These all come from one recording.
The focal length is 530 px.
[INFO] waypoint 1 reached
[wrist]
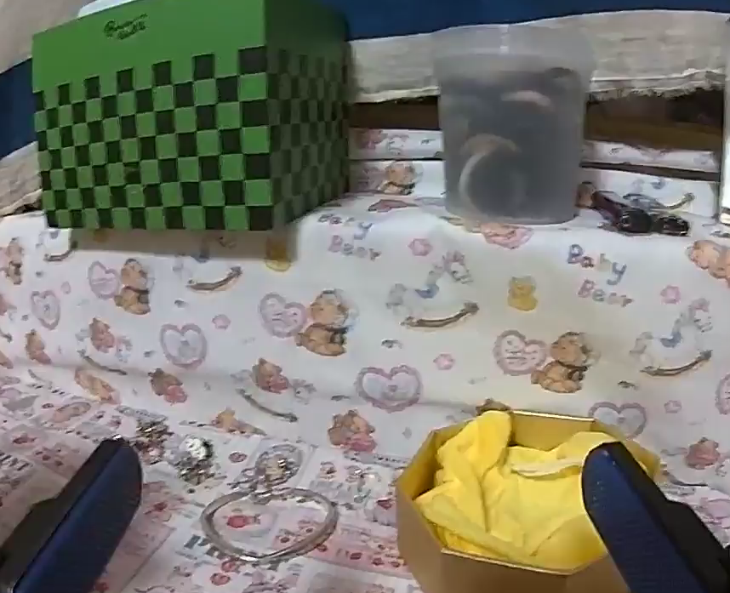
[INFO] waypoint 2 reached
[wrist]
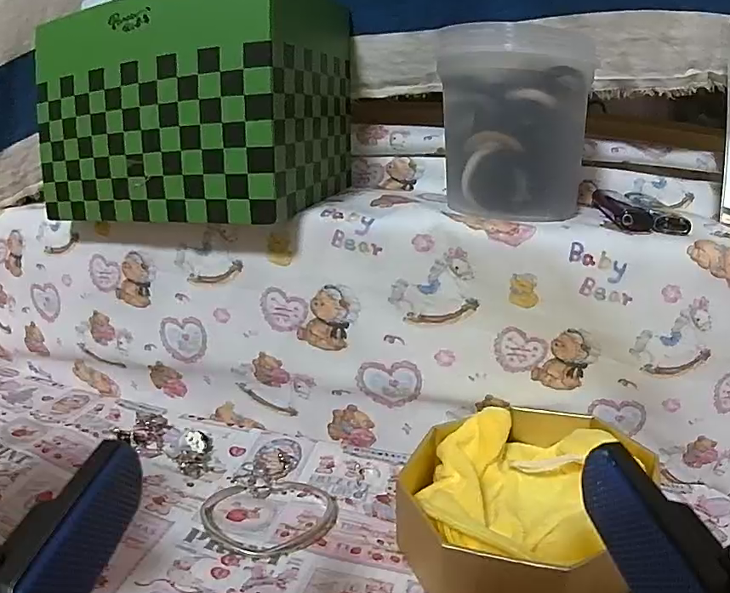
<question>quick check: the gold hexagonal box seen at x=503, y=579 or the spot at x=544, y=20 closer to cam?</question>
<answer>the gold hexagonal box seen at x=503, y=579</answer>
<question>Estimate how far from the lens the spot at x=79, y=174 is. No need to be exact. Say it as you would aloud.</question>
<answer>eleven inches</answer>
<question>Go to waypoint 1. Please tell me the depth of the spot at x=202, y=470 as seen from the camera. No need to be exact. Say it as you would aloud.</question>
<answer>eleven inches</answer>
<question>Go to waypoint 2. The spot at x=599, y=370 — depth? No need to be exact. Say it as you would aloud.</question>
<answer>ten inches</answer>
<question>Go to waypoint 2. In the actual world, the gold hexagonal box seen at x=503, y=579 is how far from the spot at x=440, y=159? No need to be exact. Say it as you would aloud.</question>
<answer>eleven inches</answer>
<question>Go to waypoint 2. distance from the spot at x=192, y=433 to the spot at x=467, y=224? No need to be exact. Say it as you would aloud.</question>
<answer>eight inches</answer>
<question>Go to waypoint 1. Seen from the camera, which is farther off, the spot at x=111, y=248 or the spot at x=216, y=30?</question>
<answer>the spot at x=111, y=248</answer>
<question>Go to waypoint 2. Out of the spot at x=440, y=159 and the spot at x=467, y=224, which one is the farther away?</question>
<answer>the spot at x=440, y=159</answer>
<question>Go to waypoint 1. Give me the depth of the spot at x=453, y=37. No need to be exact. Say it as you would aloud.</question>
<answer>ten inches</answer>
